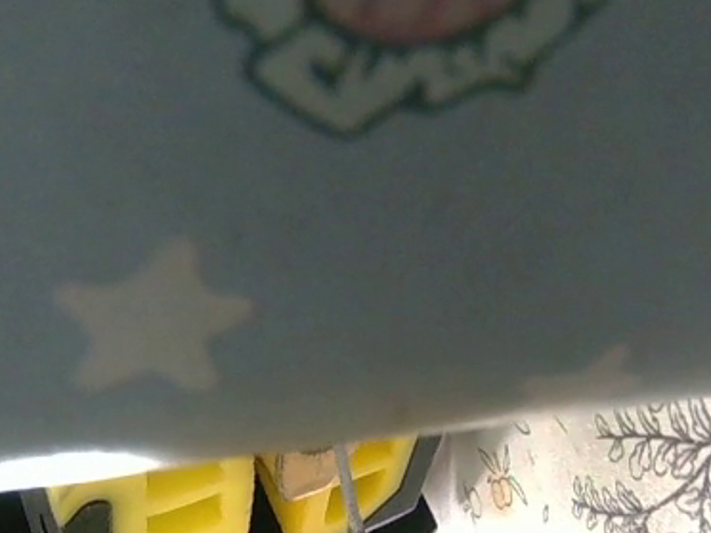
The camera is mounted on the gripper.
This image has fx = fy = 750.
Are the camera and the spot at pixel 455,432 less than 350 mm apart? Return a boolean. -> True
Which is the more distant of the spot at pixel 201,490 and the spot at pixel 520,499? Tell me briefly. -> Farther: the spot at pixel 520,499
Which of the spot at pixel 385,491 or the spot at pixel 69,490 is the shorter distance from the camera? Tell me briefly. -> The spot at pixel 69,490, I think.
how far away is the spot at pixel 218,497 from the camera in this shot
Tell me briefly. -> About 97 mm from the camera.
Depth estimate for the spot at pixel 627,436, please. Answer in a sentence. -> It's about 86 mm away.
